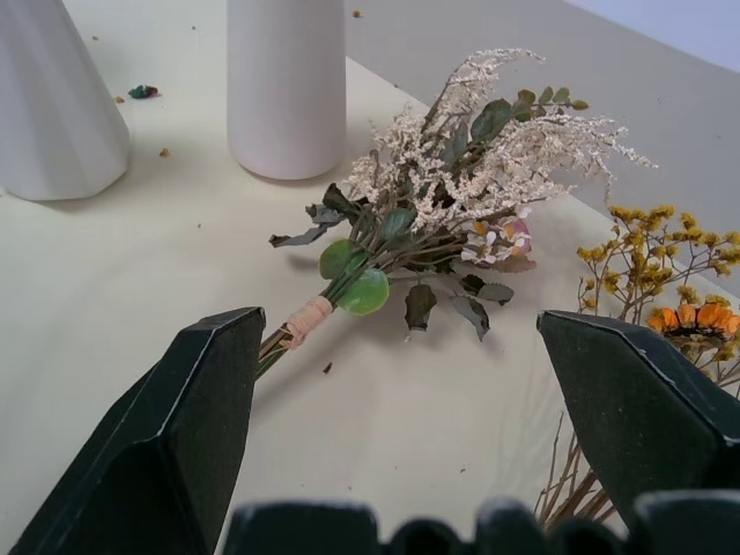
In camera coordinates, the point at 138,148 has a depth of 305mm.
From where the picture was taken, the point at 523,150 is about 238mm away.
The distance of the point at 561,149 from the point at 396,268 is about 105mm.
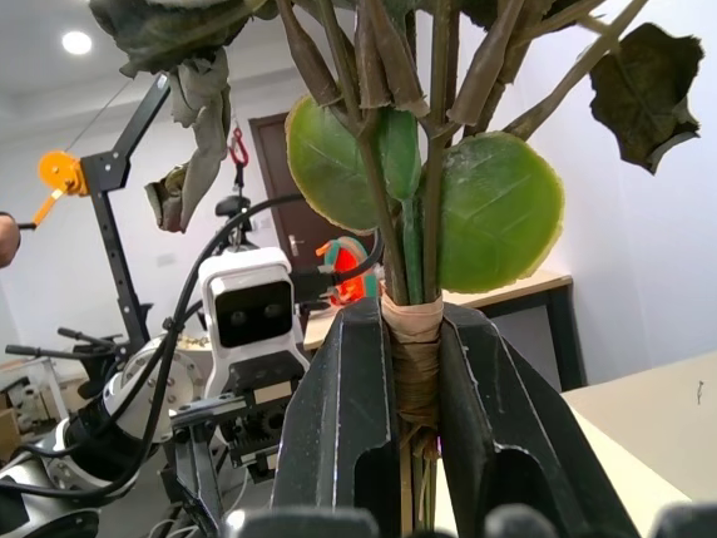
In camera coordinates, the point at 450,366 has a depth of 77mm.
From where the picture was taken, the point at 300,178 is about 87mm away.
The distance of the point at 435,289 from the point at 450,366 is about 13mm.
